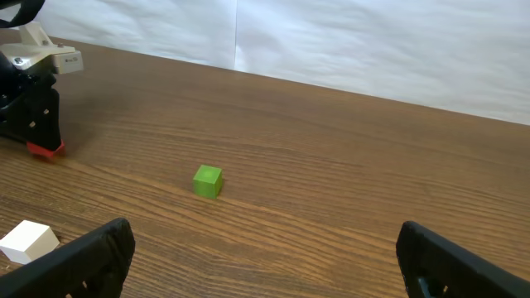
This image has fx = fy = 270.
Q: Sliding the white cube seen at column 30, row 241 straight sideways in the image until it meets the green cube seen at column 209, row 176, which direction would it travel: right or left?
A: right
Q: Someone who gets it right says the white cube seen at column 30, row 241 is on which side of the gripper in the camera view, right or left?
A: left
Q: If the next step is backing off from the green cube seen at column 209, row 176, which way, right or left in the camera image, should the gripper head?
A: right
